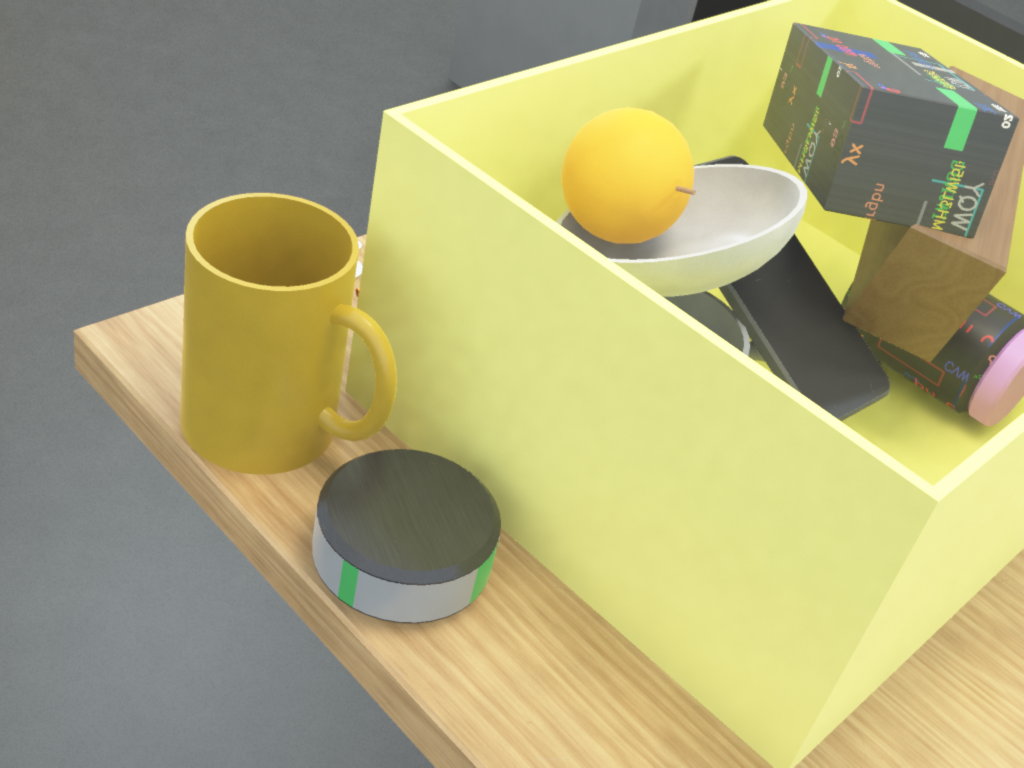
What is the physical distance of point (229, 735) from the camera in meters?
1.35

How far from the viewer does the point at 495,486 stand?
0.63 metres

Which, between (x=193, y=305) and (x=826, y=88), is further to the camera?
(x=826, y=88)

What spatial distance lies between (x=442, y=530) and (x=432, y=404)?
3.28 inches

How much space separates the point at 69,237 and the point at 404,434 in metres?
1.44

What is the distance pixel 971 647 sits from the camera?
0.64 m

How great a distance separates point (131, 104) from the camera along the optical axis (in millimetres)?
2274

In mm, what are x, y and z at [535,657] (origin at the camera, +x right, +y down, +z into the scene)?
(11, 123, 582)

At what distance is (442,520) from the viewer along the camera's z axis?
1.928ft

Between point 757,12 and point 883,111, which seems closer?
point 883,111

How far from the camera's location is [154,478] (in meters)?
1.60

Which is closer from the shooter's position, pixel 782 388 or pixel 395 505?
pixel 782 388

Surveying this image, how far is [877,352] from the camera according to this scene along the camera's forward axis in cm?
78.4

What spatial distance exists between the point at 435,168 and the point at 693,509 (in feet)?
0.62

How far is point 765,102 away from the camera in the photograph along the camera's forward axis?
0.84 metres

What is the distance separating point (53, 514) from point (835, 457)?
1.25 meters

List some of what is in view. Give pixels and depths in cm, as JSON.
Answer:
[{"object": "bowl", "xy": [710, 225], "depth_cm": 65.0}, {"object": "box", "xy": [886, 131], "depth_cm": 61.5}]

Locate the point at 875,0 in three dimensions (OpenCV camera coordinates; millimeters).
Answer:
(233, -246, 828)
